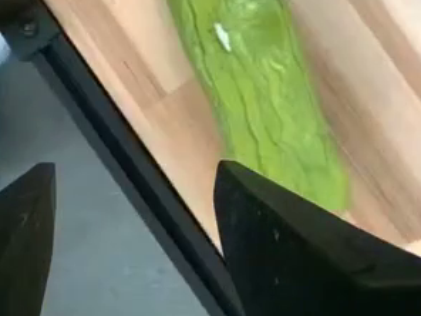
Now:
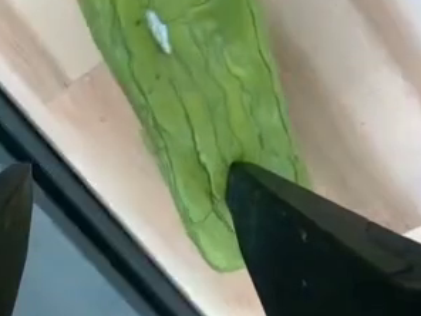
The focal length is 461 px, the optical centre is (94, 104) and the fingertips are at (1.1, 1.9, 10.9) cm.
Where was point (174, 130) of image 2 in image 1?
[232, 107]
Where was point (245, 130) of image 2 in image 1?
[284, 112]
